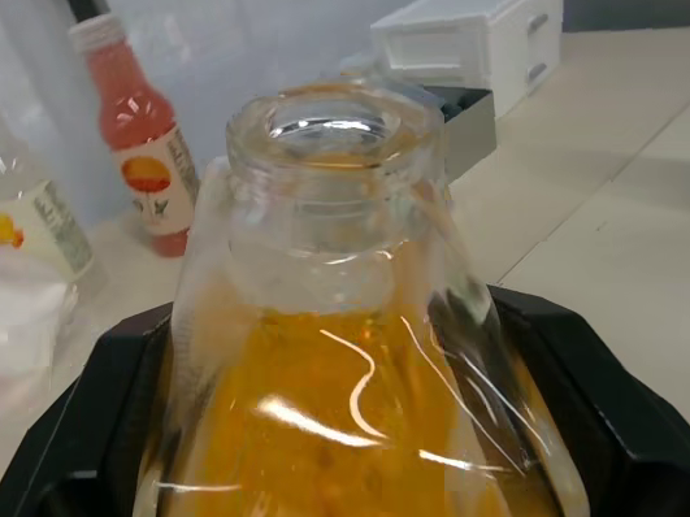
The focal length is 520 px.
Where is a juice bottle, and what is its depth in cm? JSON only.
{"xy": [138, 125], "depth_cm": 41.2}
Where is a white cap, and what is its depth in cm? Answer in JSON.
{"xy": [100, 31], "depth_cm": 38.5}
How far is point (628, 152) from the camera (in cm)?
40.0
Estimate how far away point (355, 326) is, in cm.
7.9
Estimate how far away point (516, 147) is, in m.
0.46
